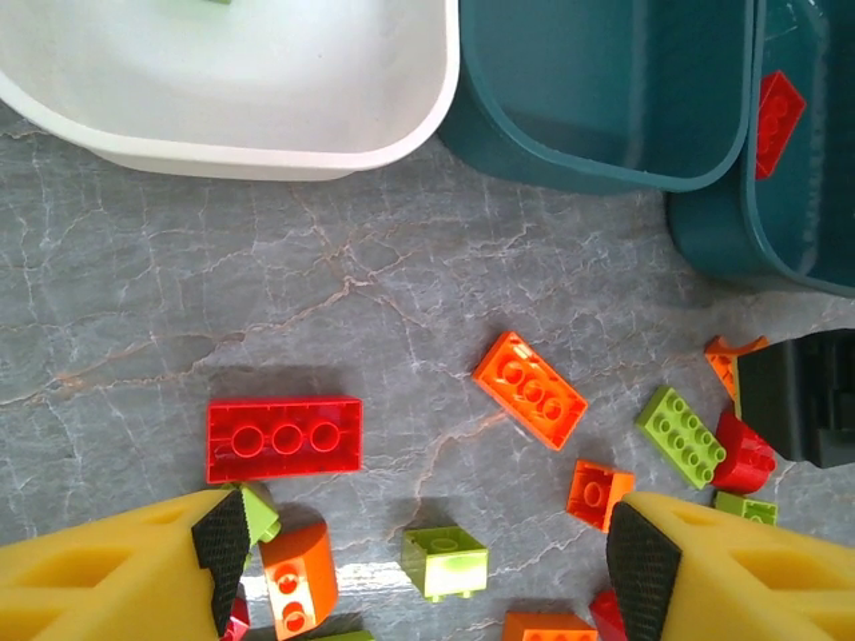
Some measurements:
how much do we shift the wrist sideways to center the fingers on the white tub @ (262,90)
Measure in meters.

0.076 meters to the left

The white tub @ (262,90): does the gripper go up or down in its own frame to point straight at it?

up

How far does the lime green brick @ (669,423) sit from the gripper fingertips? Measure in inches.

10.5 inches

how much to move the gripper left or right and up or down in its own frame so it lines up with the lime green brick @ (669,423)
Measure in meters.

0.145 meters to the right and 0.119 meters down

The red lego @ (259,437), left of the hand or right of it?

left

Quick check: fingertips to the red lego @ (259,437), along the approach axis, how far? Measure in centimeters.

10.4 centimeters

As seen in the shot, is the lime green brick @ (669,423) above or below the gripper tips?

above

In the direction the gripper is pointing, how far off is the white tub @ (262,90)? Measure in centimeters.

19.0 centimeters

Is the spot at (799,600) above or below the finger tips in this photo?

below

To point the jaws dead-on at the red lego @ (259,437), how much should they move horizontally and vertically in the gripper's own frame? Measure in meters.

0.069 meters to the left and 0.066 meters down

